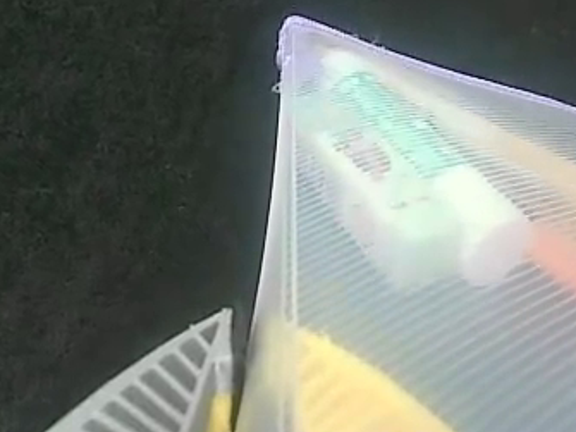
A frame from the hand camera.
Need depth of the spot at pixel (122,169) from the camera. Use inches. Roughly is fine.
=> 10 in
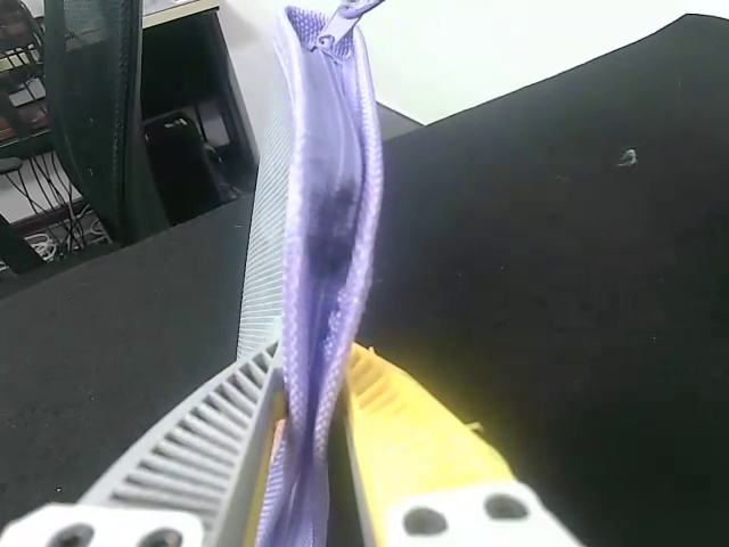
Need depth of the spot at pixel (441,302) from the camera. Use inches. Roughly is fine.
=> 14 in
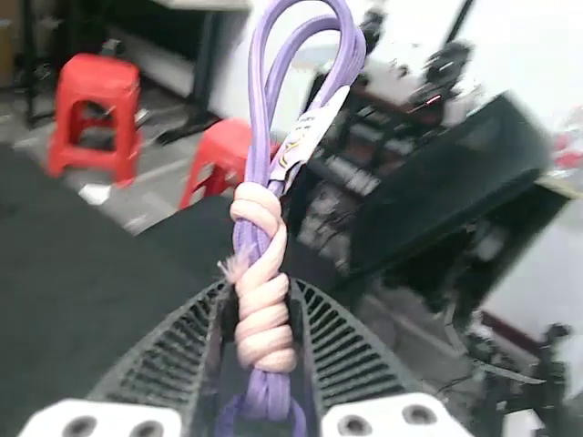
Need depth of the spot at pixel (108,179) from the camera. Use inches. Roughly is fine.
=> 71 in
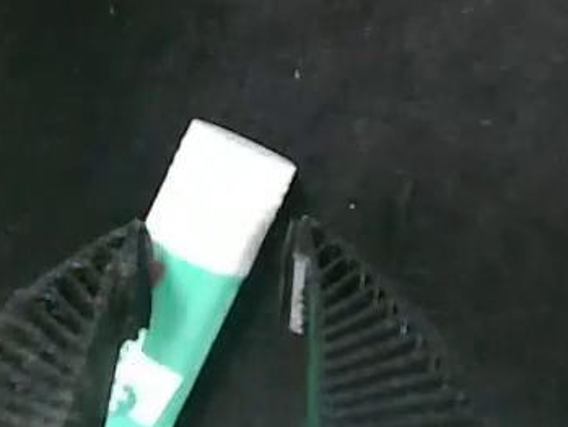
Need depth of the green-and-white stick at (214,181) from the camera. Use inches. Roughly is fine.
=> 5 in
